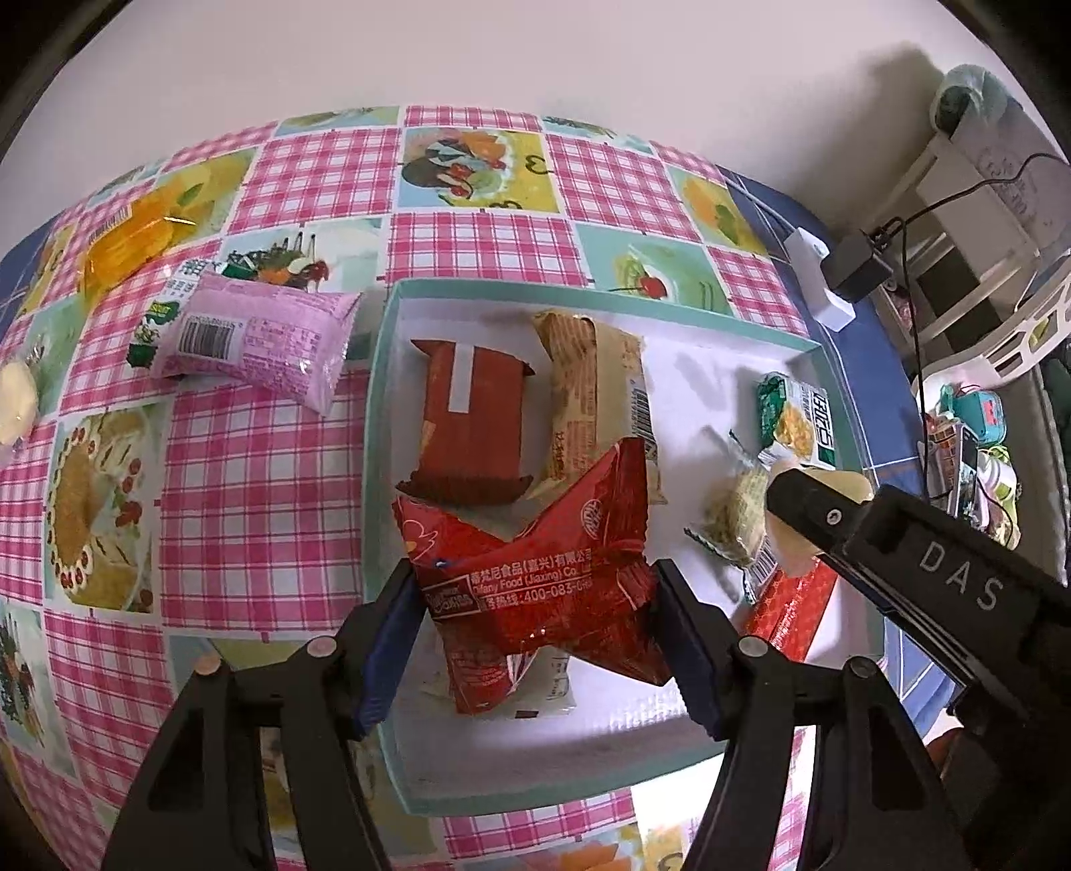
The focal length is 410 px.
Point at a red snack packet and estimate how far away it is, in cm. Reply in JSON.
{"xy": [570, 585], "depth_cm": 9.1}
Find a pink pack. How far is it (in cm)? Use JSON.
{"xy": [273, 337], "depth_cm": 14.9}
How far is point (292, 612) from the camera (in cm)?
14.7
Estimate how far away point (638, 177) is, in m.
0.304
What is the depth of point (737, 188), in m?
0.361
